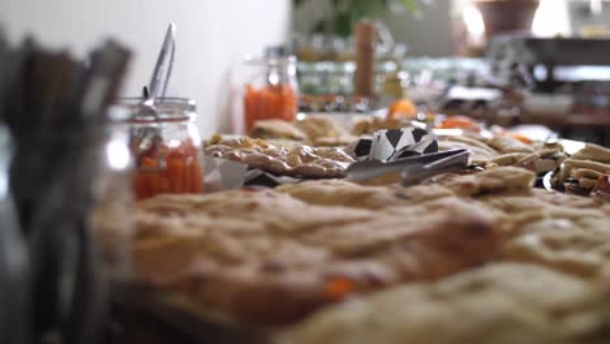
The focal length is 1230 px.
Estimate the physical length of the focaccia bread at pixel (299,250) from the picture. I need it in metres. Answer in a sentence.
End to end, the focaccia bread at pixel (299,250) spans about 0.39 m.
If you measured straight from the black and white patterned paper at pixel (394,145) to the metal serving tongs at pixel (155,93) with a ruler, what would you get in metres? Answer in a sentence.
The distance of the black and white patterned paper at pixel (394,145) from the metal serving tongs at pixel (155,93) is about 0.35 m.
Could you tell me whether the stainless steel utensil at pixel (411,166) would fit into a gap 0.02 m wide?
no
